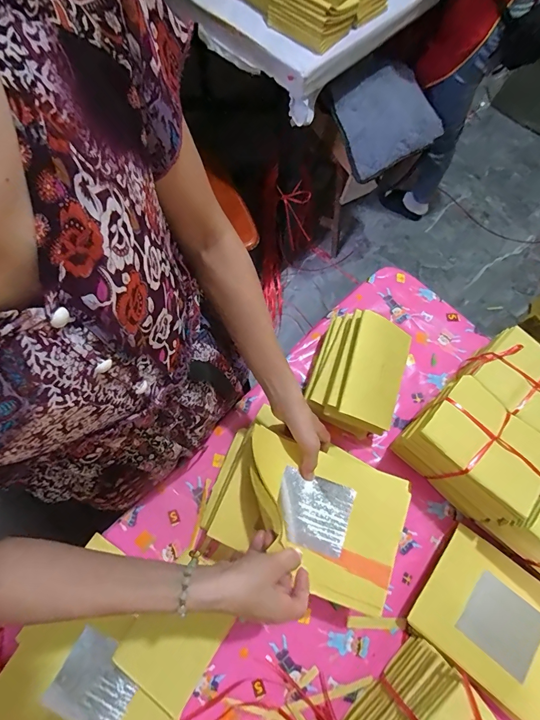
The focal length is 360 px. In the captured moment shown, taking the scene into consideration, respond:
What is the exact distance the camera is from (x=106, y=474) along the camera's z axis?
0.42m

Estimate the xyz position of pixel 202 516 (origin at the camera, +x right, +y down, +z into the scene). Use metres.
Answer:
(-0.106, 0.246, 0.571)

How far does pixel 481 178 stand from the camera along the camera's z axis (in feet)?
6.06

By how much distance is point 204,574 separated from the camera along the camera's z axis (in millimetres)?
340

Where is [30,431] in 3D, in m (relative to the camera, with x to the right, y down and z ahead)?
(-0.153, 0.045, 0.232)

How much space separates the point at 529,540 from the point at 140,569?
487 mm

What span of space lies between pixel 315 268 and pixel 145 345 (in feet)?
4.48

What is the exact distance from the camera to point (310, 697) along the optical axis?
0.50m

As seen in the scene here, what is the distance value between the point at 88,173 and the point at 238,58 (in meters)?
0.92

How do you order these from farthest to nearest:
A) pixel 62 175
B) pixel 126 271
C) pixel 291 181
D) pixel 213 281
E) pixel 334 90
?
pixel 291 181
pixel 334 90
pixel 213 281
pixel 126 271
pixel 62 175

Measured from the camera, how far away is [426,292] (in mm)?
710

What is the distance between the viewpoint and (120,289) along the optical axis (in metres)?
0.23

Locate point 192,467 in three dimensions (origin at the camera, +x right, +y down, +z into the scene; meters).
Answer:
(-0.126, 0.176, 0.591)

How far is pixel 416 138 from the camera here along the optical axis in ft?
3.40

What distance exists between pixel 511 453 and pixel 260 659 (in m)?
0.46

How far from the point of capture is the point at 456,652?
491 millimetres

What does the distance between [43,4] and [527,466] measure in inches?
24.98

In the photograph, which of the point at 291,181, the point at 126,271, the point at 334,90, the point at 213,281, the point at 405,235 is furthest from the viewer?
the point at 405,235

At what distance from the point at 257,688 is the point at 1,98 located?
2.214 ft

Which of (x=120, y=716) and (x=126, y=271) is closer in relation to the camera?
(x=126, y=271)

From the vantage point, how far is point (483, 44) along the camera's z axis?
100.1cm

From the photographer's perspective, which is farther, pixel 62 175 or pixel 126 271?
pixel 126 271

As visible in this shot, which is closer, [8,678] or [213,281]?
[213,281]
